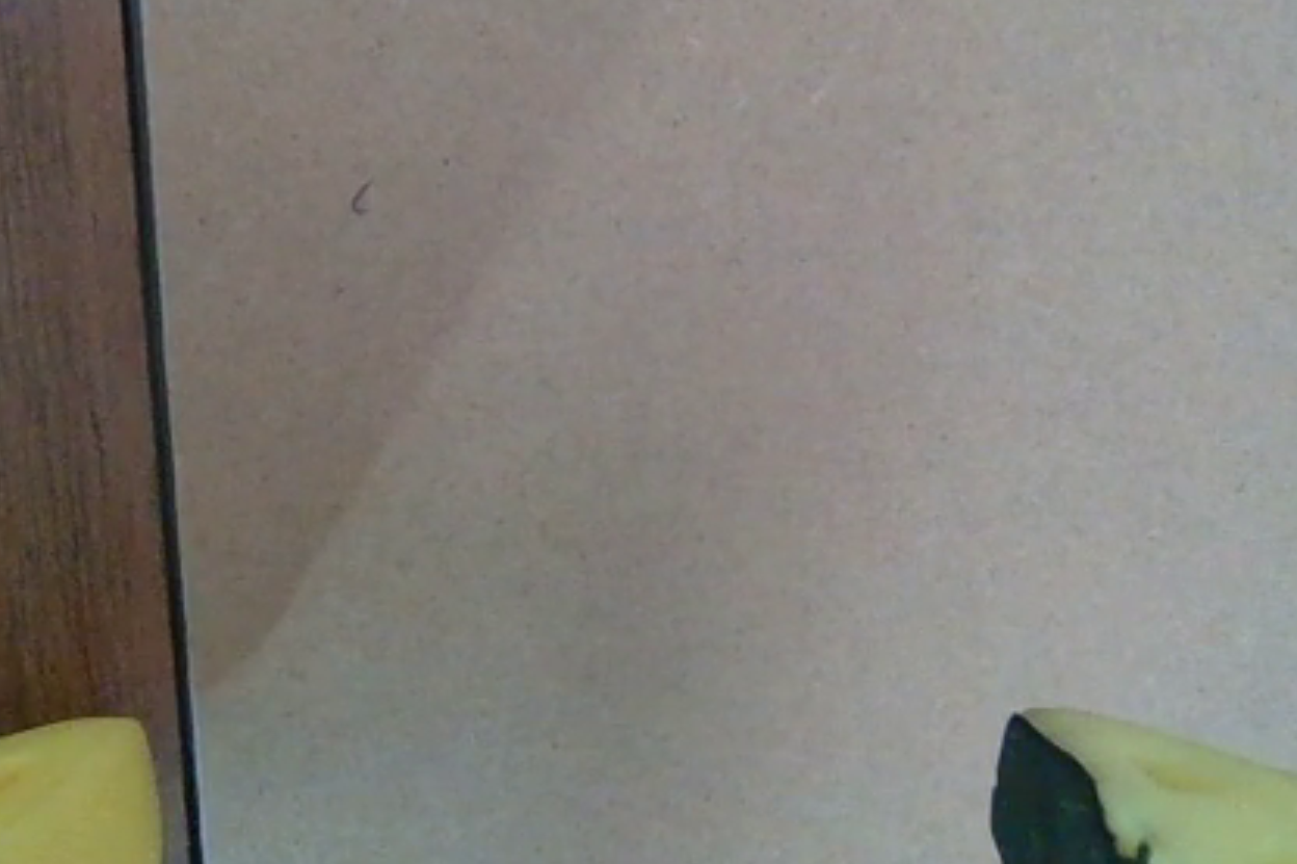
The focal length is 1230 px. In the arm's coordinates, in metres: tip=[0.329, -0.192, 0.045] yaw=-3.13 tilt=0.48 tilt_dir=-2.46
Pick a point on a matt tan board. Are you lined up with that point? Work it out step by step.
Matt tan board: at (862, 110)
Spot straight below the gripper: (481, 657)
Error right in the image ≈ 0.043 m
Error up in the image ≈ 0.051 m
Image right, in the arm's axes = (cos(yaw), sin(yaw)) = (cos(-3.13), sin(-3.13)) = (-1.000, -0.012)
Image up, in the arm's axes = (-sin(yaw), cos(yaw)) = (0.012, -1.000)
Move = error right · image right + error up · image up = 0.043 · (-1.000, -0.012) + 0.051 · (0.012, -1.000) = (-0.042, -0.052) m
Target = tip + move = (0.329, -0.192) + (-0.042, -0.052) = (0.287, -0.244) m
Distance to move = √((-0.042)² + (-0.052)²) = 0.067 m
Lined up (within 0.02 m)? 0.067 ≥ 0.02, so no
